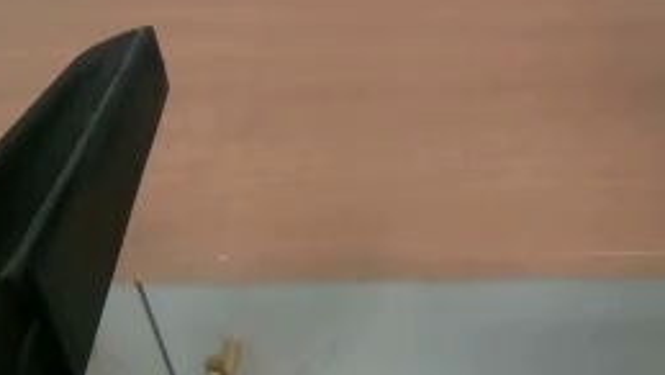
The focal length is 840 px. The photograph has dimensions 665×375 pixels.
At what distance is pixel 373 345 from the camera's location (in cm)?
42.0

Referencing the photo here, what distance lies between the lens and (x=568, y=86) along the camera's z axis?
1.429ft

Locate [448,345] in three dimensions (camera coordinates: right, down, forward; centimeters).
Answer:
(5.8, 7.7, 42.0)

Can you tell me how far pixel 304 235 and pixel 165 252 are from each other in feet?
0.200

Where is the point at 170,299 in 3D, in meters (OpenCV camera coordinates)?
(-0.071, 0.048, 0.387)

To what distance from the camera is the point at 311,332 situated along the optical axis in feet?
1.337

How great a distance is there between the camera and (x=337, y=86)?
448 millimetres

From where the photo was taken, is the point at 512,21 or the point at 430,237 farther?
the point at 512,21

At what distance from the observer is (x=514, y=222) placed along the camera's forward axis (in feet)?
1.235

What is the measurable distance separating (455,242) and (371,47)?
5.79 inches

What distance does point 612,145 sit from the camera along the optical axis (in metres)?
0.403

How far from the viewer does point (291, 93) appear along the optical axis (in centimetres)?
44.8

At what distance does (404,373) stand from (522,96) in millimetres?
158

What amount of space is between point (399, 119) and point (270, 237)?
96 mm

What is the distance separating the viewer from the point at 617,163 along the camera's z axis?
395mm

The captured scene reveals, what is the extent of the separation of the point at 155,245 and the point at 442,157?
0.460 feet

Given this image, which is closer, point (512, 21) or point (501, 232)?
point (501, 232)

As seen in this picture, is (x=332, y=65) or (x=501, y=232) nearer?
(x=501, y=232)

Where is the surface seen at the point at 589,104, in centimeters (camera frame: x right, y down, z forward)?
(13.5, -4.4, 42.5)

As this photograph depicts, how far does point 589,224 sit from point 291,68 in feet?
0.609

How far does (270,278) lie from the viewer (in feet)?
1.211
